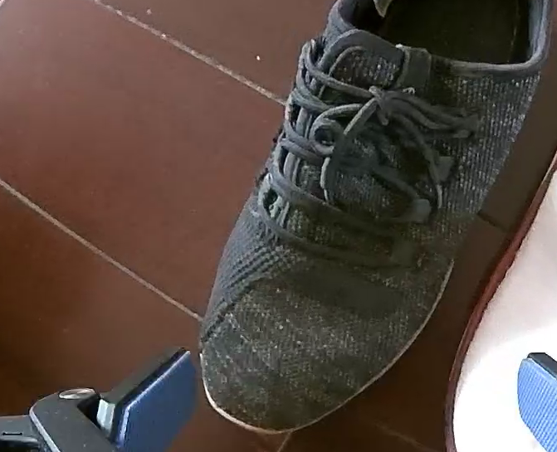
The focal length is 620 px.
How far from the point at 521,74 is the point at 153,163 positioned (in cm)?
20.3

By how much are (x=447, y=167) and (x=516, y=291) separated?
8.5cm

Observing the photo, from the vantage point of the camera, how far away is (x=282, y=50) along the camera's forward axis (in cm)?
34.0

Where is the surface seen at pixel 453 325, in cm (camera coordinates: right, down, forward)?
(9.2, 5.3, 31.6)

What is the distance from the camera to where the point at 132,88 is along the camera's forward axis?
350 mm

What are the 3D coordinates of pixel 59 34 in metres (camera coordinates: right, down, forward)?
(-0.140, -0.118, 0.359)

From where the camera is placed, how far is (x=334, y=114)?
0.240m

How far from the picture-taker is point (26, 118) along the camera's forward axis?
1.171 feet

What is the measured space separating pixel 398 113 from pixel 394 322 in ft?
0.322

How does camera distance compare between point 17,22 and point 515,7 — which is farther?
point 17,22

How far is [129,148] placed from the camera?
0.346 metres

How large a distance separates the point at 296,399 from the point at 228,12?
0.218m

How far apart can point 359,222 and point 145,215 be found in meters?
0.140

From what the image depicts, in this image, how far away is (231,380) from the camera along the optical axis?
0.937ft

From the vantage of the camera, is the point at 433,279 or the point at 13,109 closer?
the point at 433,279

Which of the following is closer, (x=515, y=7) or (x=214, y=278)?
(x=515, y=7)

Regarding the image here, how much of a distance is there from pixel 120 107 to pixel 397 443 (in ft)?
0.800

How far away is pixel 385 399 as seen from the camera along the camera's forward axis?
317mm

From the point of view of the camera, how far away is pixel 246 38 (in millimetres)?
344

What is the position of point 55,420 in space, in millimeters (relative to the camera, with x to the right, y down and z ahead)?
(-36, 31, 91)

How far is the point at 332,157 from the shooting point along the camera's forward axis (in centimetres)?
24.2
